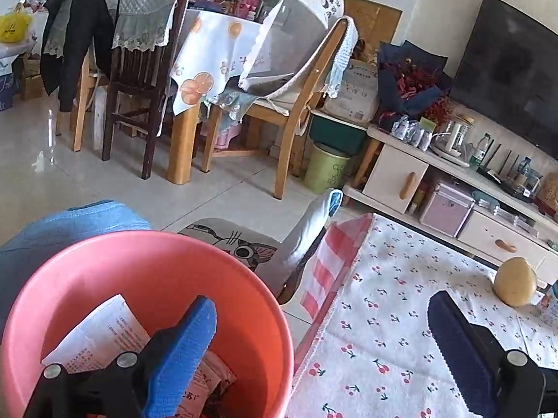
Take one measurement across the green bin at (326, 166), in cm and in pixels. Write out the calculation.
Real span ≈ 19.5 cm
Opposite edges: (308, 165), (343, 175)
Span in the image = sqrt((343 - 308)^2 + (175 - 165)^2) = 36 px
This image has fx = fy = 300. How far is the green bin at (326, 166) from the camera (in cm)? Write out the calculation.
Depth = focal length * real span / span in the image = 300 * 19.5 / 36 = 162.5 cm
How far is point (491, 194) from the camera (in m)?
1.33
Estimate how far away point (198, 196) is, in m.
1.24
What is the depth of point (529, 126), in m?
1.33
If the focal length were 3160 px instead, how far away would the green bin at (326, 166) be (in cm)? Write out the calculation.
Depth = focal length * real span / span in the image = 3160 * 19.5 / 36 = 1711.7 cm
